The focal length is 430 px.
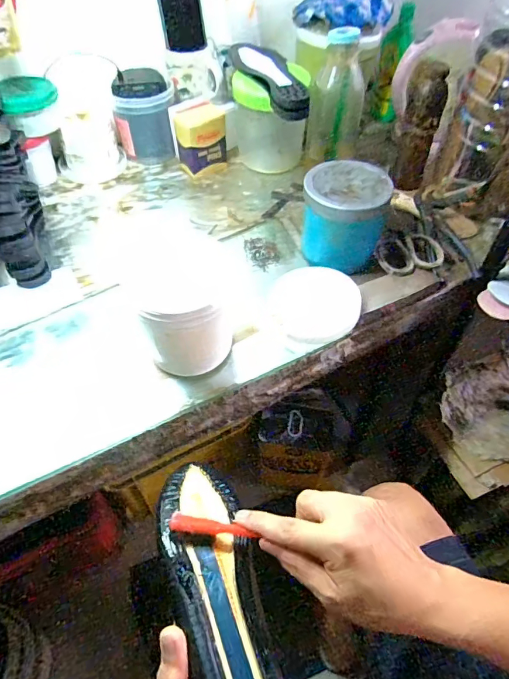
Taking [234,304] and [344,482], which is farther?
[344,482]

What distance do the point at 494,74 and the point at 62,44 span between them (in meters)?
0.725

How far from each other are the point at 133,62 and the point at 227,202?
0.319 metres

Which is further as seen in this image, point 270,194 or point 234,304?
point 270,194

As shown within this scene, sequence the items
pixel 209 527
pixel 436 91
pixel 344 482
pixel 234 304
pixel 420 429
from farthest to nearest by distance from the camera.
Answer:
pixel 344 482
pixel 420 429
pixel 436 91
pixel 234 304
pixel 209 527

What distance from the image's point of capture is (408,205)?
0.740 m

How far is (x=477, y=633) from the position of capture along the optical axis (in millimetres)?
341

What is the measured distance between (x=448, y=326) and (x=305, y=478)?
449mm

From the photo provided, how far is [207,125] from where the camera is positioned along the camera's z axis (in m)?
0.784

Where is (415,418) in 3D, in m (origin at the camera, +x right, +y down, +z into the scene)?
(0.323, 0.158, 0.866)

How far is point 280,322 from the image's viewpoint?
59.6 centimetres

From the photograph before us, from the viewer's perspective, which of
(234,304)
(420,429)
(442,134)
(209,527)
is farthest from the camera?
(420,429)

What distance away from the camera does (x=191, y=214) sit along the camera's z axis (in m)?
0.767

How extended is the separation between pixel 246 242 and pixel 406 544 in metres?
0.492

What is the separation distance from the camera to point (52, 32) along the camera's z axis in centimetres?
77.1

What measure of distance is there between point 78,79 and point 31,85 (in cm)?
7.9

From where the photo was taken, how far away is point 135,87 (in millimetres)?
778

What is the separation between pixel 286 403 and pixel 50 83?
0.754 meters

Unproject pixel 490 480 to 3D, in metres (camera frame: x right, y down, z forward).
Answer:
(0.415, 0.248, 0.758)

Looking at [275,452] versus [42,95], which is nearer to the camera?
[42,95]

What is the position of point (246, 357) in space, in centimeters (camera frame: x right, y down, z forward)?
(-1.0, 2.4, 56.9)

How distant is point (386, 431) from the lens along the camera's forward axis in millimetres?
910

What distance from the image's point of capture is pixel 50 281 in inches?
25.56
